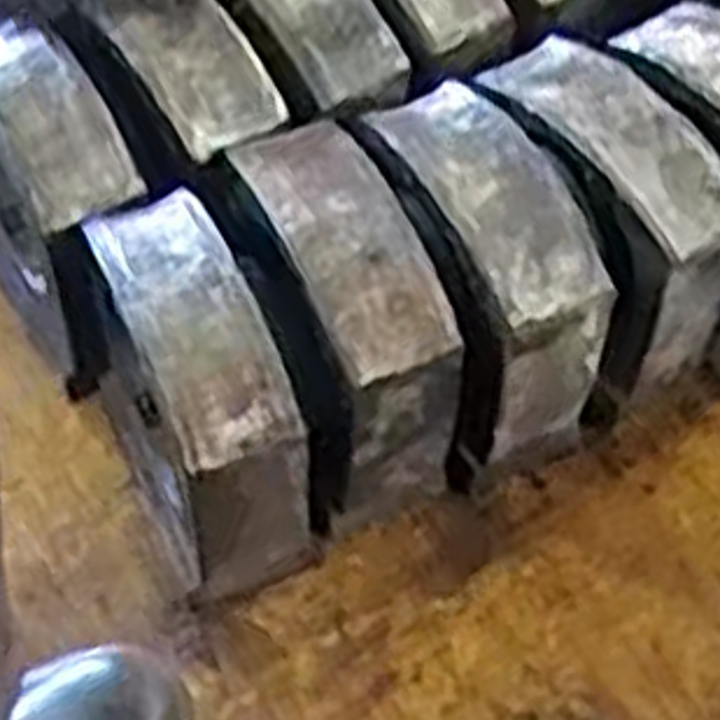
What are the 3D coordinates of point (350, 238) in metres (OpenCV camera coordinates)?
(-0.005, -0.059, 0.748)

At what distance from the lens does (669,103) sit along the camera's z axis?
80.2 centimetres

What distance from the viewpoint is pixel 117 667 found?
0.770 m

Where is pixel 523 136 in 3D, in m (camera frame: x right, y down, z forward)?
(0.084, -0.115, 0.790)

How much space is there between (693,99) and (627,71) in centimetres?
3.9

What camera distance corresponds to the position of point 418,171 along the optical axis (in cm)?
77.9

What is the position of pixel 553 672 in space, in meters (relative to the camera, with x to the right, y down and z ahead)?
(0.102, 0.165, 0.823)

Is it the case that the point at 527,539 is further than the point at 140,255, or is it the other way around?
the point at 527,539

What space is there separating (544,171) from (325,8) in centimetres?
16.1

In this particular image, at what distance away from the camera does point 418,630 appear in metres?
0.836

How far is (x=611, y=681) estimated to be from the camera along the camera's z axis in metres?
0.820

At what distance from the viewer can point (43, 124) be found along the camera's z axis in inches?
31.07

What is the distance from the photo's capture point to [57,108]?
0.789m

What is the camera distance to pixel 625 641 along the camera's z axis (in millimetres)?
832

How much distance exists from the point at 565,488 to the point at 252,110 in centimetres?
27.6

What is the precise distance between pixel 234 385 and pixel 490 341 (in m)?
0.133

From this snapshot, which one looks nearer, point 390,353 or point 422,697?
point 390,353

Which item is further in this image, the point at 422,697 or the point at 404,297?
the point at 422,697

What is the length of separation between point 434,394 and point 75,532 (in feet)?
0.749

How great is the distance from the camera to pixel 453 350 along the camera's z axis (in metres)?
0.744

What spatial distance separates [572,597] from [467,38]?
31.4 centimetres
